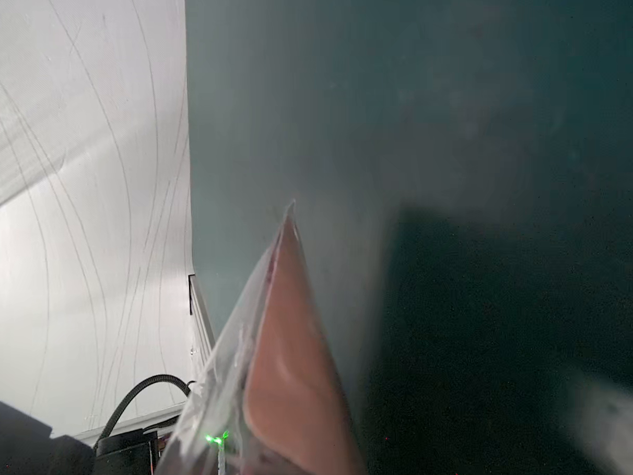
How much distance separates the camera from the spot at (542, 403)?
3.2 in.
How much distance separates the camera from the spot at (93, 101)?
19.3 in.
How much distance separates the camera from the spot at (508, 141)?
3.2 in.
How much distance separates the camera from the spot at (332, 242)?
6.0 in.
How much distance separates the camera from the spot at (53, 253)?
21.6 in.
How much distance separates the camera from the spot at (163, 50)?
19.7 in.
